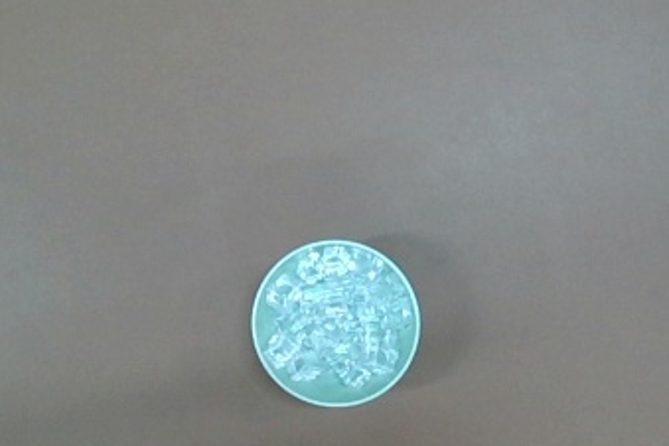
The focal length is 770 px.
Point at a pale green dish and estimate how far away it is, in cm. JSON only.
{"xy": [336, 316], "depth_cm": 62.8}
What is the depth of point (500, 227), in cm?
65.8
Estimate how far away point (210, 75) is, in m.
0.648
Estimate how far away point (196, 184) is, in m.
0.654
